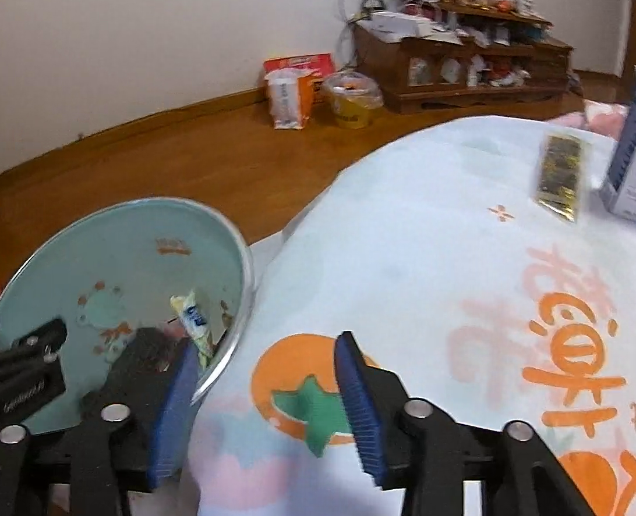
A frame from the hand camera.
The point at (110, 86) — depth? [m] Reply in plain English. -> Seen from the camera, the point at (110, 86) lies at a depth of 1.51 meters.
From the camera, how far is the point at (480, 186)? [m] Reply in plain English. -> The picture puts the point at (480, 186) at a depth of 0.26 meters.
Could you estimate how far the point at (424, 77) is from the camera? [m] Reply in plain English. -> The estimated depth of the point at (424, 77) from the camera is 1.57 meters.
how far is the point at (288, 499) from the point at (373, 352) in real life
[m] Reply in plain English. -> The distance separating the point at (373, 352) and the point at (288, 499) is roughly 0.08 meters.
